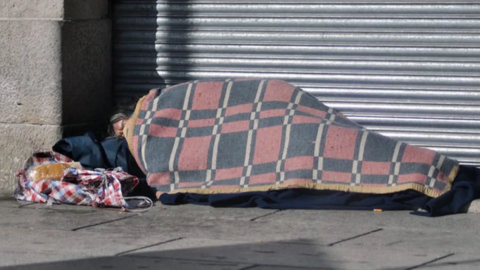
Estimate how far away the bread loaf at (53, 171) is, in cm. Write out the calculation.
Edges: (33, 169), (81, 167)
Actual size ≈ 31.6 cm
Size in the image = √((81 - 33)² + (169 - 167)²) = 48 px
Focal length ≈ 1050 px
Distance from the camera = focal length · actual size / size in the image = 1050 · 31.6 / 48 = 691.2 cm
